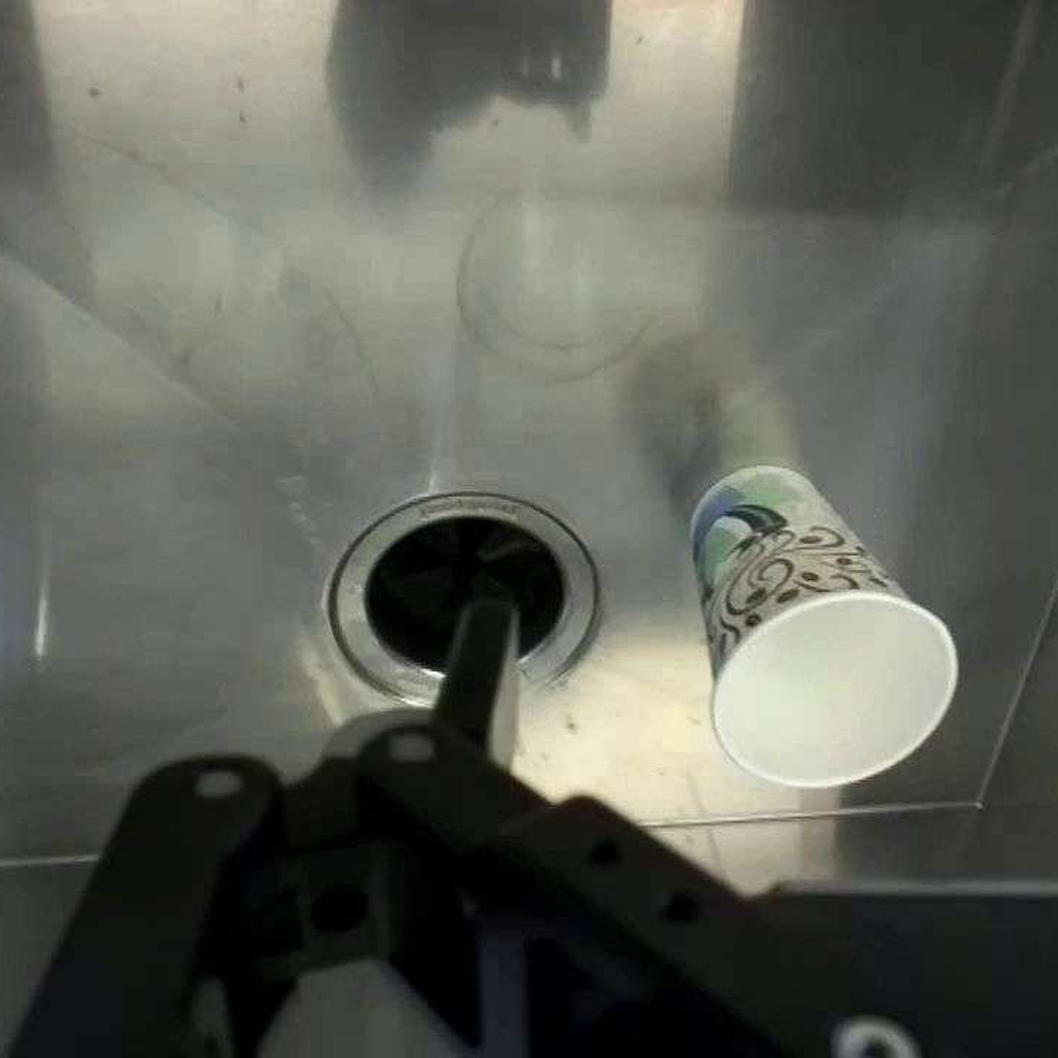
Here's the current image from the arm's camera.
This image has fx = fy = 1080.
Which one is closer up, the drain at pixel 457,548 or the paper cup? paper cup
Estimate the actual length of the paper cup. (in cm) A rough figure will do. Just the number. 12
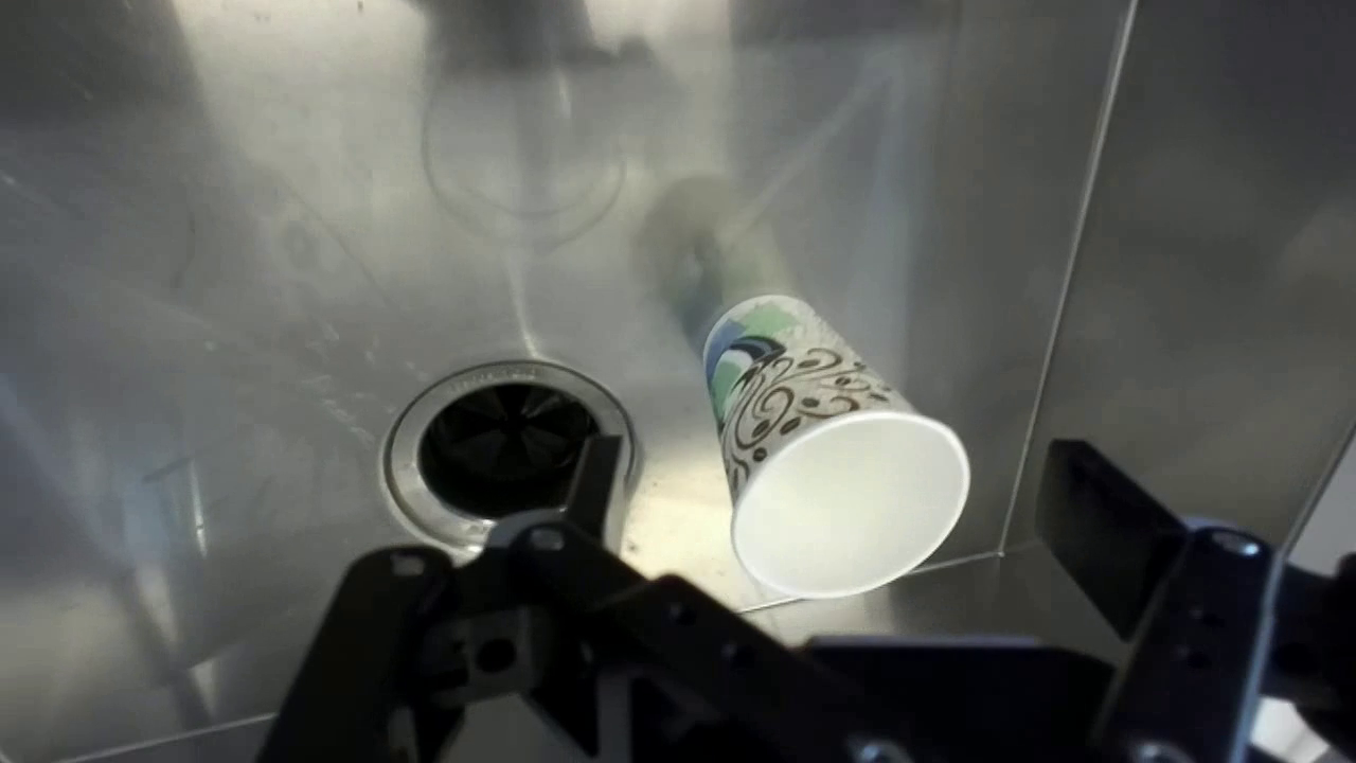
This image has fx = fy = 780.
Which one is closer up, the drain at pixel 492,432 or the paper cup at pixel 844,467? paper cup
